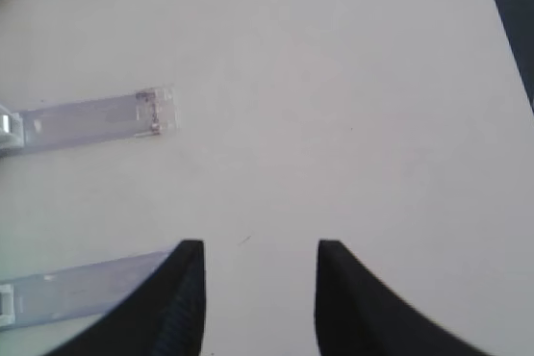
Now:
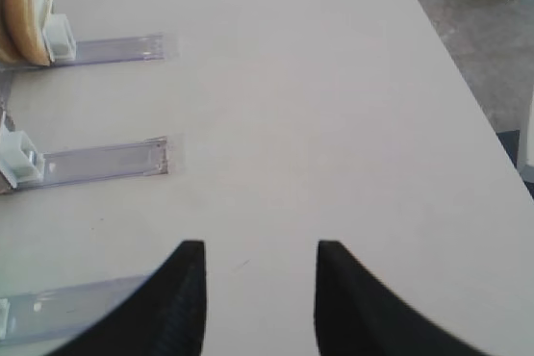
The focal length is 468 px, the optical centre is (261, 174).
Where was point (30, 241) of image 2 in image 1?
[22, 218]
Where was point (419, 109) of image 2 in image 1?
[438, 46]
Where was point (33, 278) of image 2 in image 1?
[32, 258]
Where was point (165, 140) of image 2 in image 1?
[153, 94]
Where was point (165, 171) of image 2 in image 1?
[157, 132]
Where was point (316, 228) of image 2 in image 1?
[319, 198]
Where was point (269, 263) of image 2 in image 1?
[271, 238]
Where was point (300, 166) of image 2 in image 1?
[303, 124]
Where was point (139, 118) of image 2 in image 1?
[120, 61]
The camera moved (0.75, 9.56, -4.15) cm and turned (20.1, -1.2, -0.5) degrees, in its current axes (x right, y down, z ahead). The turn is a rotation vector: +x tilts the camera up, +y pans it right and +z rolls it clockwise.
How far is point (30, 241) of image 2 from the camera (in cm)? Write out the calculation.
In image 1: (22, 218)
Lens distortion: small
Without the rotation = (22, 218) rotated by (-20.1, 1.2, 0.5) degrees = (10, 393)
Shift in y = 393 − 241 = 152 px
Pixels from centre = 393 − 174 = 219 px
Depth = (focal length × move down − pixels from centre × move ahead) ÷ shift = (468 × 9.56 − 219 × (-4.15)) ÷ 152 = (4474.08 − (-908.85)) ÷ 152 = 5382.93 ÷ 152 = 35.4 cm
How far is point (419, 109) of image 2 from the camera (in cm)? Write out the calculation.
In image 1: (438, 46)
Lens distortion: small
Without the rotation = (438, 46) rotated by (-20.1, 1.2, 0.5) degrees = (444, 215)
Shift in y = 215 − 109 = 106 px
Pixels from centre = 215 − 174 = 41 px
Depth = (focal length × move down − pixels from centre × move ahead) ÷ shift = (468 × 9.56 − 41 × (-4.15)) ÷ 106 = (4474.08 − (-170.15)) ÷ 106 = 4644.23 ÷ 106 = 43.8 cm
